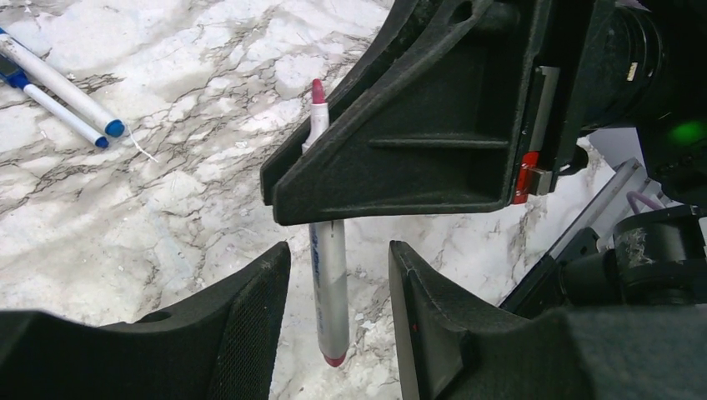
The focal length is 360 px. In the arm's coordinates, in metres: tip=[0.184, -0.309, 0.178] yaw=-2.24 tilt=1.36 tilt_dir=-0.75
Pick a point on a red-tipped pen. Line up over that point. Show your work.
Red-tipped pen: at (328, 283)
Where the gripper would land: (339, 249)
Gap right in the picture ≈ -0.008 m
Gap up in the picture ≈ -0.018 m
Picture right, in the arm's axes = (cos(yaw), sin(yaw)) = (cos(-2.24), sin(-2.24)) = (-0.620, -0.784)
Picture up, in the arm's axes = (-sin(yaw), cos(yaw)) = (0.784, -0.620)
Move = gap right × picture right + gap up × picture up = -0.008 × (-0.620, -0.784) + (-0.018) × (0.784, -0.620) = (-0.009, 0.017) m
New position = tip + move = (0.184, -0.309) + (-0.009, 0.017) = (0.175, -0.292) m
Distance to move = √((-0.009)² + 0.017²) = 0.019 m
Lined up to begin with (within 0.02 m)? 0.019 < 0.02, so yes
